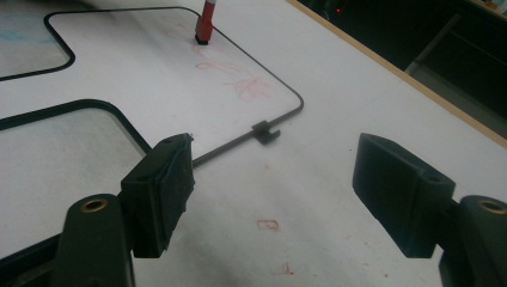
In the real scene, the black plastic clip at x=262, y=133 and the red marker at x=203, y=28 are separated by 13.3cm, point to point.
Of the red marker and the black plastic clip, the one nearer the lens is the black plastic clip.
